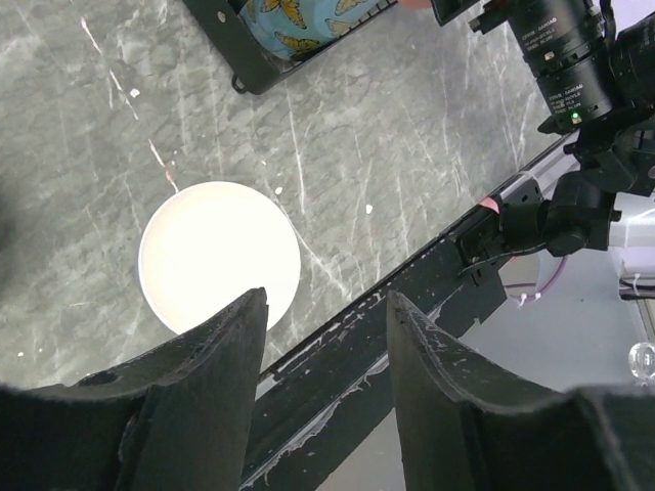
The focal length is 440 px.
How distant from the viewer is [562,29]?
0.33 metres

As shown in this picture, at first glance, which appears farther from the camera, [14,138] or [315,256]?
[315,256]

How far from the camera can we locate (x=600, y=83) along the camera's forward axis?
337mm

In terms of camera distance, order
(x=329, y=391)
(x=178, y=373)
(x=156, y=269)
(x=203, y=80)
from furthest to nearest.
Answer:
(x=329, y=391) → (x=203, y=80) → (x=156, y=269) → (x=178, y=373)

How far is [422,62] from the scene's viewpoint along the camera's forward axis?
0.54 metres

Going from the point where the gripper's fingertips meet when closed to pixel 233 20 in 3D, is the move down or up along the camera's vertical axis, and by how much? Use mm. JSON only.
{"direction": "up", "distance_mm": 192}

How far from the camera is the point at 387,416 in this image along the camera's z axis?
18.11 inches

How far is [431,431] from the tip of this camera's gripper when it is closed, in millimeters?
80

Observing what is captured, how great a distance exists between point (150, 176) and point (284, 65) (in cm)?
15.4

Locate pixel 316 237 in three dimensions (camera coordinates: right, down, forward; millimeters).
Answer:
(-10, -7, 436)

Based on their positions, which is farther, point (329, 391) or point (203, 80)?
point (329, 391)

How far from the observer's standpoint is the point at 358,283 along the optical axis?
45.9 cm

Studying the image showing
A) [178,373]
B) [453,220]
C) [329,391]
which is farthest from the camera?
[453,220]

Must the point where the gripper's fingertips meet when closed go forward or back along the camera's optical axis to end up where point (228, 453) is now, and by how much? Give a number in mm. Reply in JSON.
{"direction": "back", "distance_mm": 48}

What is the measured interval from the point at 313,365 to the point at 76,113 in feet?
0.95

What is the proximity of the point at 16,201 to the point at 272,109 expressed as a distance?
0.721 feet

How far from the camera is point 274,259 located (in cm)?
35.0

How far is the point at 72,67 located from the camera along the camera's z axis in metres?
0.33

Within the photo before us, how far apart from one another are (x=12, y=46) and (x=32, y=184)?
98 mm

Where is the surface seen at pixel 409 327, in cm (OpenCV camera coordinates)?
(2.0, 2.0, 10.5)

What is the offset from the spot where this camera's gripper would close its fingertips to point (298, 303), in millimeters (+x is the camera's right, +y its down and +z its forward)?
(-27, 36, 270)

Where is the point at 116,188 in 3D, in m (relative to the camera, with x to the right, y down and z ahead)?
(-0.161, -0.043, 0.343)

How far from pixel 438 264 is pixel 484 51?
0.32m

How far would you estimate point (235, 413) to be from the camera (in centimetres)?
10.8

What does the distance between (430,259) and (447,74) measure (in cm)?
24.4

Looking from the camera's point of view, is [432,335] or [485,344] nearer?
[432,335]

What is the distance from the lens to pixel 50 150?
1.056 ft
